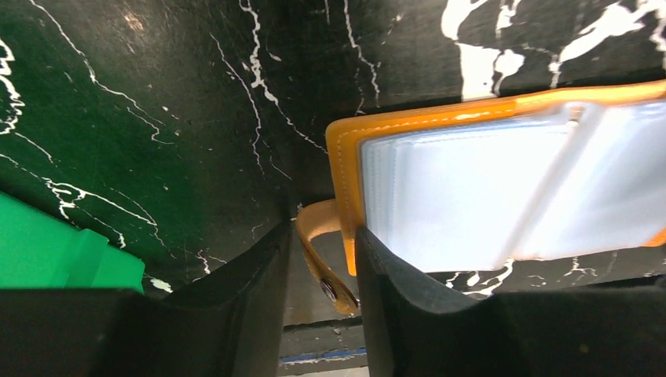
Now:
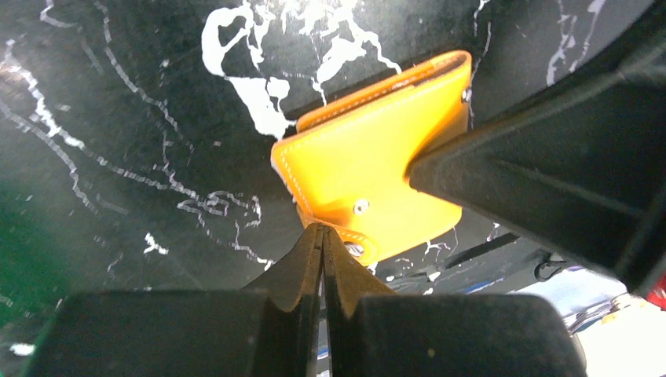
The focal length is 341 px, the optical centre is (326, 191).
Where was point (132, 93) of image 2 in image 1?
[350, 48]
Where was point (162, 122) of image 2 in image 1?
[367, 86]
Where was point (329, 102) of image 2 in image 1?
[557, 88]
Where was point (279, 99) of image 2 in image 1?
[503, 76]
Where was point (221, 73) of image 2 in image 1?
[454, 37]
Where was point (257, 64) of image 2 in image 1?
[500, 29]
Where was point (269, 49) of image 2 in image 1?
[523, 12]
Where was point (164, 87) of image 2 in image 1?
[386, 46]
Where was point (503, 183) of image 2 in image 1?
out of view
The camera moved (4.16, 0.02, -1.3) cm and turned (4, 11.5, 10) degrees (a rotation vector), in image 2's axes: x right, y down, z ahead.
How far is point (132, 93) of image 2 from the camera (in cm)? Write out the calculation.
Same point in image 1: (350, 48)
Lens distortion: small
Corrected for the turn = (350, 48) rotated by (-4, -11.5, -10) degrees = (259, 78)
Parallax in x = 259 - 132 = 127 px
Pixels from centre = 259 - 326 = -67 px
Depth = (focal length * move right - pixels from centre * move ahead) / parallax = (341 * 4.16 - (-67) * (-1.3)) / 127 = (1418.56 - 87.1) / 127 = 1331.46 / 127 = 10.5 cm
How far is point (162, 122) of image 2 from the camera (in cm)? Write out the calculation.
Same point in image 1: (367, 86)
Lens distortion: small
Corrected for the turn = (367, 86) rotated by (-4, -11.5, -10) degrees = (282, 112)
Parallax in x = 282 - 162 = 120 px
Pixels from centre = 282 - 326 = -44 px
Depth = (focal length * move right - pixels from centre * move ahead) / parallax = (341 * 4.16 - (-44) * (-1.3)) / 120 = (1418.56 - 57.2) / 120 = 1361.36 / 120 = 11.3 cm
